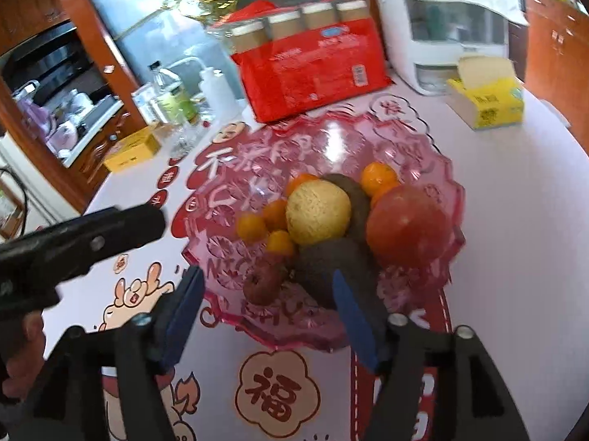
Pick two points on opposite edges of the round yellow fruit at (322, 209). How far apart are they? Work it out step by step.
Actual size ≈ 5.9 cm
Opposite edges: (286, 216), (351, 205)
Size in pixels = √((351 - 286)² + (216 - 205)²) = 66 px
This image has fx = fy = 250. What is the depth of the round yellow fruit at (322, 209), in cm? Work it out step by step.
Depth = focal length · actual size / size in pixels = 250 · 5.9 / 66 = 22.3 cm
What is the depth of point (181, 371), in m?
0.217
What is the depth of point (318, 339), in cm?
14.3
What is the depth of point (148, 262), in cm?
34.2
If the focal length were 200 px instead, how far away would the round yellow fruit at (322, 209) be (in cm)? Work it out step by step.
Depth = focal length · actual size / size in pixels = 200 · 5.9 / 66 = 17.9 cm
